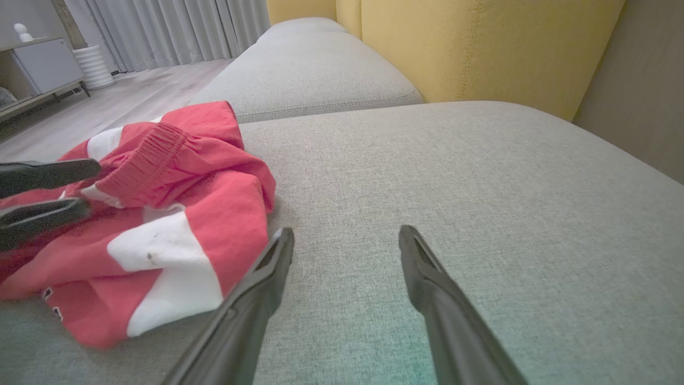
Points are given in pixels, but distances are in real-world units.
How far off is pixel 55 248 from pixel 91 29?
13.540 feet

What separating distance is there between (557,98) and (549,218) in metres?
0.508

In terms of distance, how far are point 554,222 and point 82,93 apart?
3.675 metres

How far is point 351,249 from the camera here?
17.1 cm

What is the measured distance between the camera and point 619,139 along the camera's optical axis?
1.600 feet

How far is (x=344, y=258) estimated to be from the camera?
0.166 meters

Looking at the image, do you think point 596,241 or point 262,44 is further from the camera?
point 262,44

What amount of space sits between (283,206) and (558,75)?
23.89 inches

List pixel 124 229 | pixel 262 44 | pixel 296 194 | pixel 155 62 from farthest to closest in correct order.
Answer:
pixel 155 62 > pixel 262 44 > pixel 296 194 > pixel 124 229

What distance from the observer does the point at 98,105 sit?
6.606 feet

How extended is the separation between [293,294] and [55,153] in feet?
6.452

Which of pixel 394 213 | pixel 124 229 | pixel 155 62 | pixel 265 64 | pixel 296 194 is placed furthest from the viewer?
pixel 155 62

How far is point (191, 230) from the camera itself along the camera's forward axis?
13.0cm

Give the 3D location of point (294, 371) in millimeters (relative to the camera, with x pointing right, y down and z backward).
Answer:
(-23, 74, -123)

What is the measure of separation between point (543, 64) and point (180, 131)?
61.6cm

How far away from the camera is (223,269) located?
12.8 centimetres

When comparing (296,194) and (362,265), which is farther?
(296,194)

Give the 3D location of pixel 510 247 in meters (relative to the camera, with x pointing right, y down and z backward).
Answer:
(0.107, 0.021, -0.167)

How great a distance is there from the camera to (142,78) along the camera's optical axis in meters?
2.634

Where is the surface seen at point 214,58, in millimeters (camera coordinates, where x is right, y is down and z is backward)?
(-1532, -1860, -3094)

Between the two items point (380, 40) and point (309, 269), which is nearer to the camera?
point (309, 269)

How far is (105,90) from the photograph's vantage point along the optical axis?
2380mm

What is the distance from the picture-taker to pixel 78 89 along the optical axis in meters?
2.401
